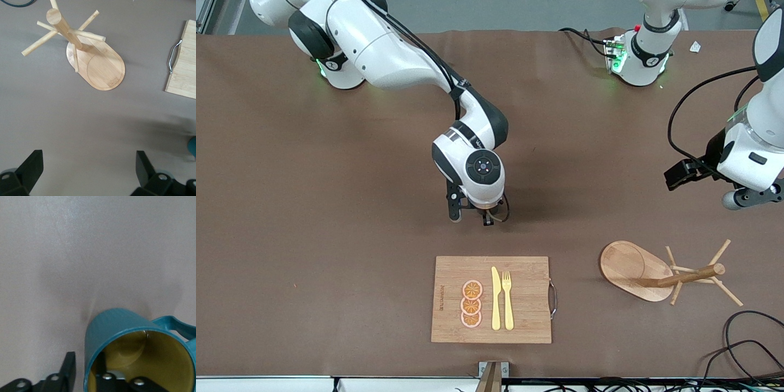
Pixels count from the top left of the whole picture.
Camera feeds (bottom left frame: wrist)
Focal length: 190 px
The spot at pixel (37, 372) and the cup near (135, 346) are twelve centimetres apart.
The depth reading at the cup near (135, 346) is twenty-two centimetres.
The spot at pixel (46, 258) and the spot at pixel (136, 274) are ten centimetres apart.
